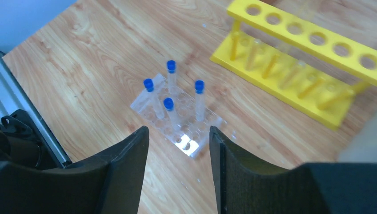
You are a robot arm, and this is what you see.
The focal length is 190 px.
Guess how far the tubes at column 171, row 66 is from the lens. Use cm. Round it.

27 cm.

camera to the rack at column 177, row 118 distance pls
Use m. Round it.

0.31 m.

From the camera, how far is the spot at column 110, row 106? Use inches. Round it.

14 in.

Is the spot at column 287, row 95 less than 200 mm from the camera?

No.

